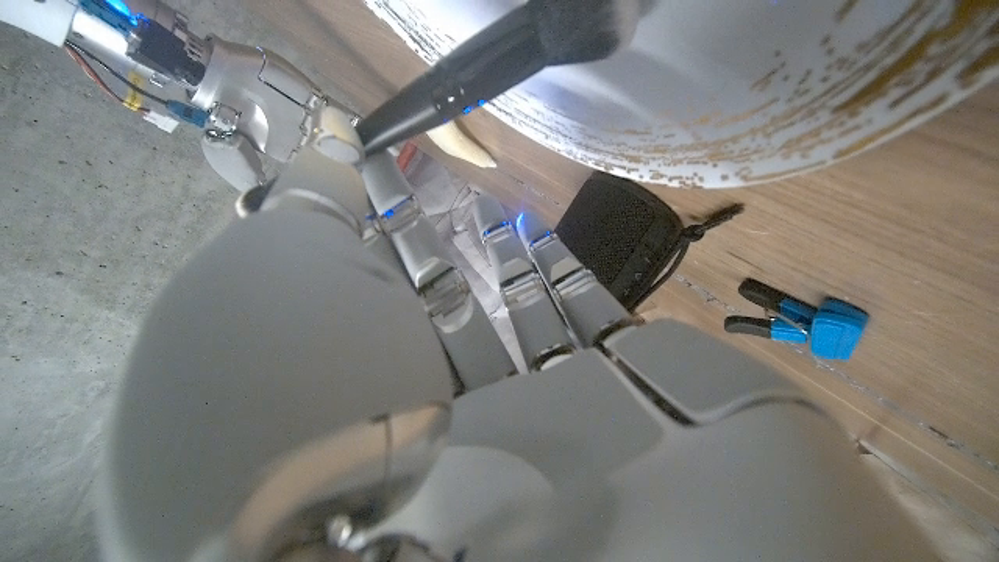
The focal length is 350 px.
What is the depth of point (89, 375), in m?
0.789
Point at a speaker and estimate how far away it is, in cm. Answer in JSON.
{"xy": [618, 228], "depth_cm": 22.4}
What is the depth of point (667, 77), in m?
0.116
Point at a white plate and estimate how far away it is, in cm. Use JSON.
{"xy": [754, 88], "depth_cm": 9.8}
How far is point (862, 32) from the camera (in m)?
0.069
